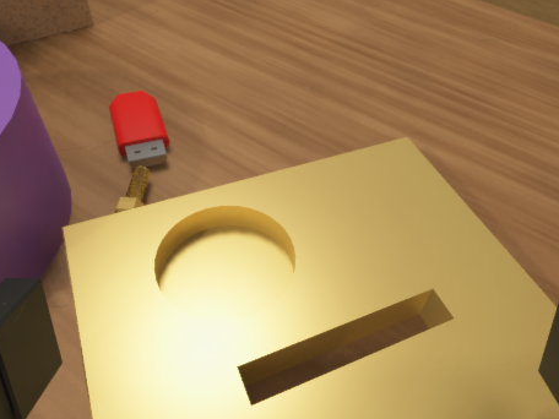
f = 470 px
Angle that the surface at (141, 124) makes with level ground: 0°
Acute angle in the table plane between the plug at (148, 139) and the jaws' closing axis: 67°
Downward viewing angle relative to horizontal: 49°
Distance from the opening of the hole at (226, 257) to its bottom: 1 cm
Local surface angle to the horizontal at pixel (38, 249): 90°
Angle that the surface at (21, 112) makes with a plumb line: 2°
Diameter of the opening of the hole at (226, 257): 4 cm
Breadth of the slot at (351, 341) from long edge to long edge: 1 cm
